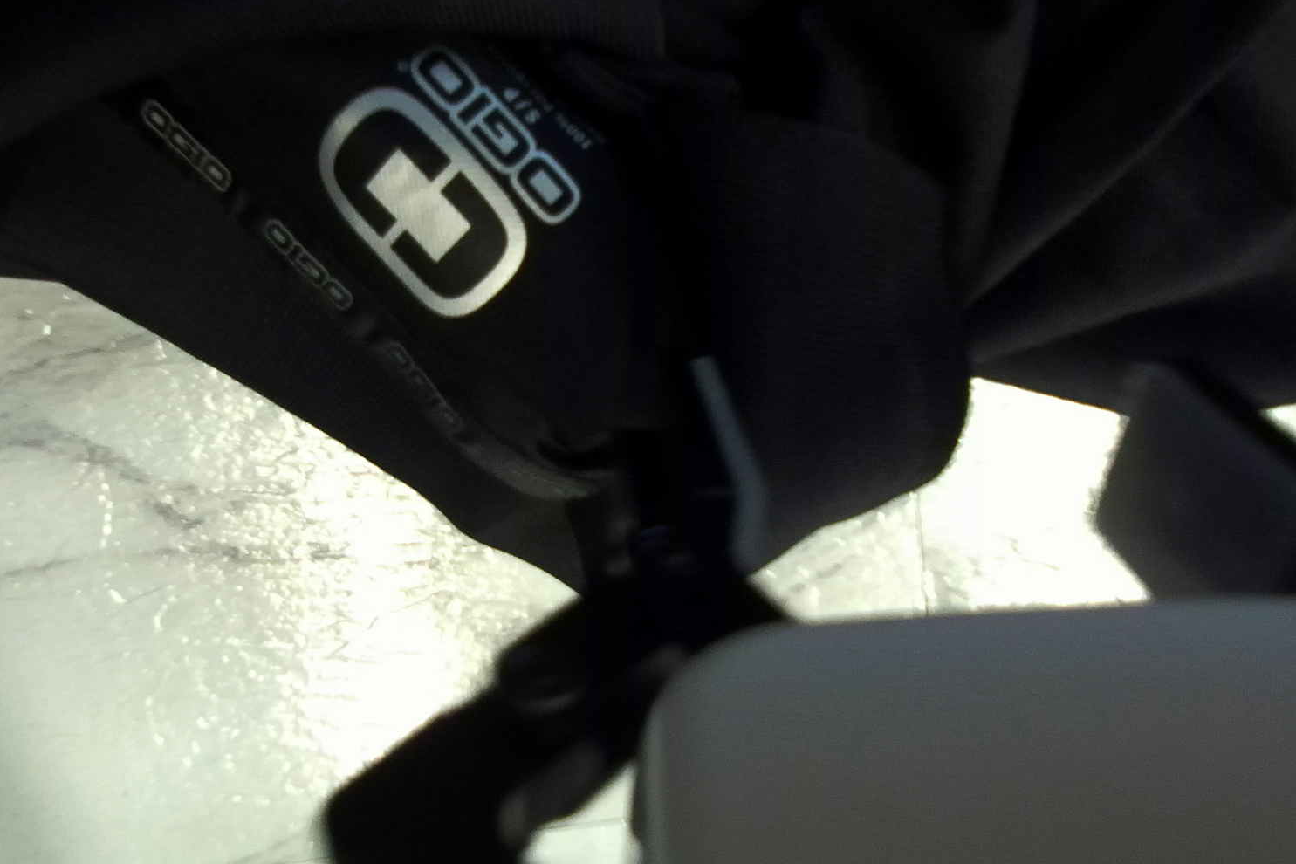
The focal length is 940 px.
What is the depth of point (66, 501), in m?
0.236
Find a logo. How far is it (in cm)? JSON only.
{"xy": [420, 197], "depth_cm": 15.3}
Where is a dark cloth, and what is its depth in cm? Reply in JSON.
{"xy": [978, 132], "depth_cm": 15.8}
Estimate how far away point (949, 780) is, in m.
0.065
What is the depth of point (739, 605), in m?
0.098
